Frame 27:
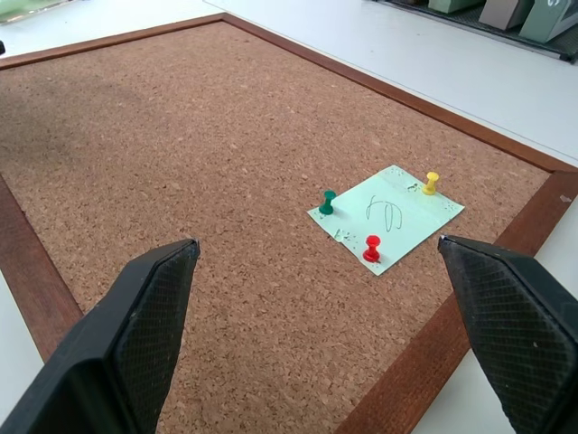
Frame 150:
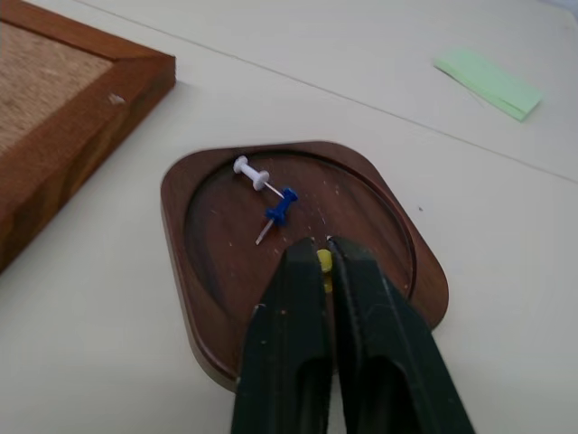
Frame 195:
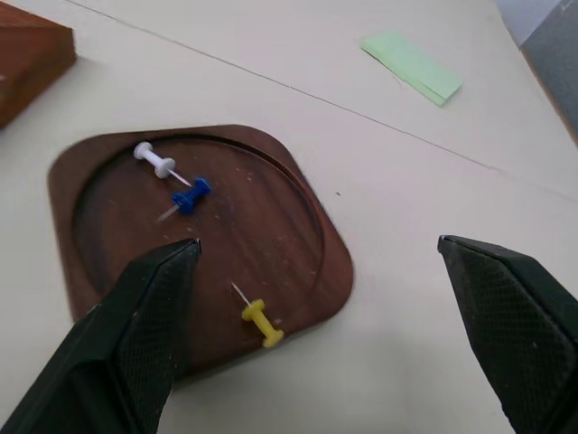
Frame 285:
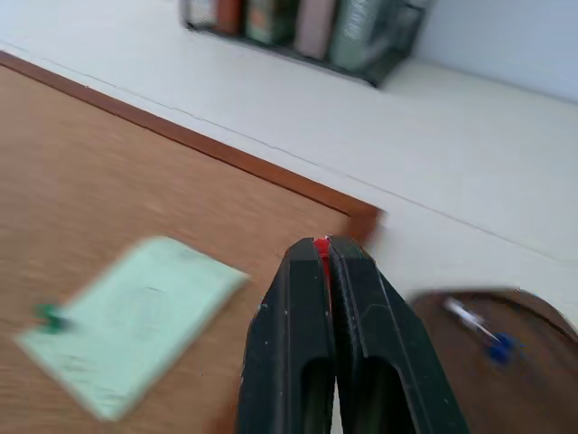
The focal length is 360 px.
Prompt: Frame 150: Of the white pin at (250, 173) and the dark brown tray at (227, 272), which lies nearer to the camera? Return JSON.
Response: {"answer": "dark brown tray"}

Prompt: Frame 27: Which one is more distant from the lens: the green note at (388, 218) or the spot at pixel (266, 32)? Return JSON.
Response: {"answer": "spot at pixel (266, 32)"}

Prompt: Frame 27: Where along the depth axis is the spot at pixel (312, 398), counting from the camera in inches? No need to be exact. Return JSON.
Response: {"answer_in": 5}

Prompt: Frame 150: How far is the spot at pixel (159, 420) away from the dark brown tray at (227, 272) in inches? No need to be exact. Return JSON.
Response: {"answer_in": 2}

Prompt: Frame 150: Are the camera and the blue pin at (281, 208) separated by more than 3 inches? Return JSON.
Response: {"answer": true}

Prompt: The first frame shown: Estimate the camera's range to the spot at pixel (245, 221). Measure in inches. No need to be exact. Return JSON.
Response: {"answer_in": 7}

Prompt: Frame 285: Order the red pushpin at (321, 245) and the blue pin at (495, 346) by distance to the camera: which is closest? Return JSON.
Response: {"answer": "red pushpin"}

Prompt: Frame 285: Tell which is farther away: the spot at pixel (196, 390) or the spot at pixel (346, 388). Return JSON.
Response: {"answer": "spot at pixel (196, 390)"}

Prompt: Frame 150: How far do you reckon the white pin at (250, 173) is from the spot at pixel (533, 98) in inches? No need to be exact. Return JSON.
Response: {"answer_in": 11}

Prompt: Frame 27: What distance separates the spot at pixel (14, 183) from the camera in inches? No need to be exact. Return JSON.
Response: {"answer_in": 8}

